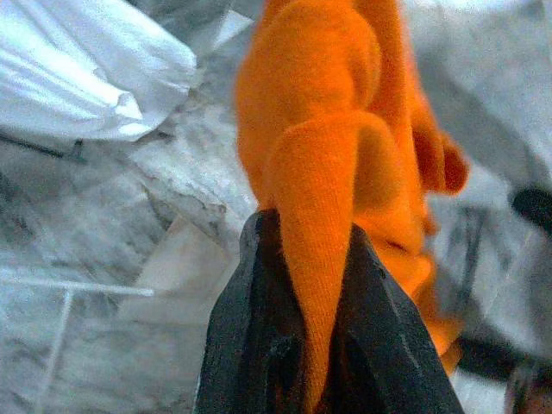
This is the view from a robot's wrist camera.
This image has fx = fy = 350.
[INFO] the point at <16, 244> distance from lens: 42.7 inches
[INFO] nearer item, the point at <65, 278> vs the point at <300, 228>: the point at <300, 228>
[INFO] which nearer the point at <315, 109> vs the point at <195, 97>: the point at <315, 109>
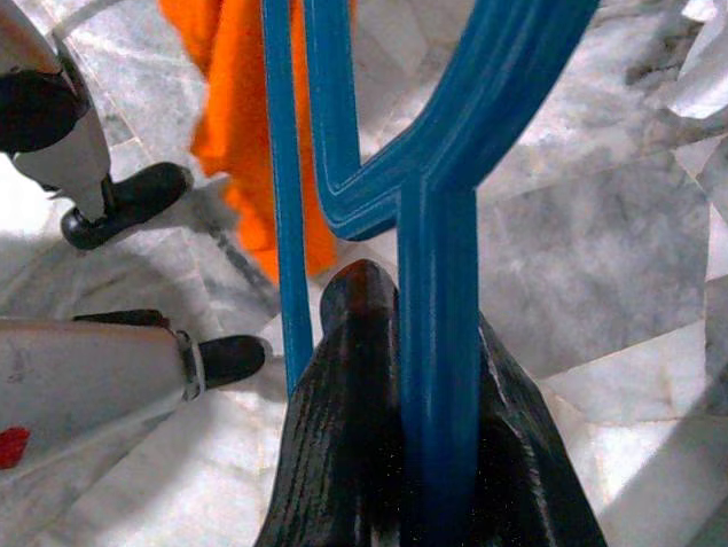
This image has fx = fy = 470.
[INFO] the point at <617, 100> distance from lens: 32.9 inches
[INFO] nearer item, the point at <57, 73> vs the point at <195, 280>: the point at <57, 73>
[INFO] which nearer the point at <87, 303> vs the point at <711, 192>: the point at <87, 303>
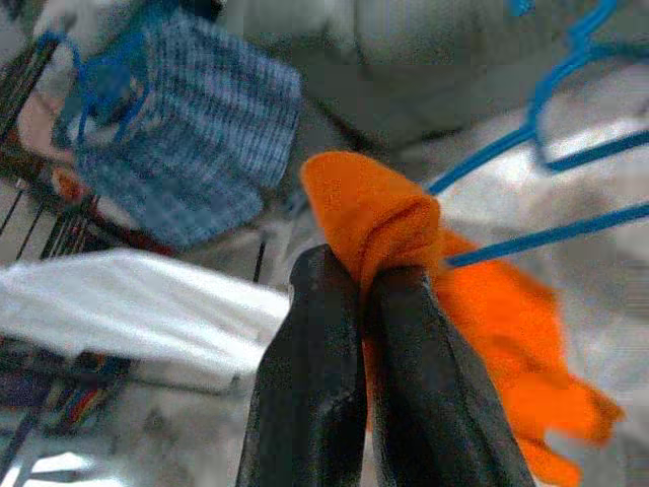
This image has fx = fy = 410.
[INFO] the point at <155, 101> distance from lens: 31.1 inches
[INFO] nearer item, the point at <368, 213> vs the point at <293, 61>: the point at <368, 213>
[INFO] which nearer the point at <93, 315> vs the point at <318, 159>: the point at <318, 159>
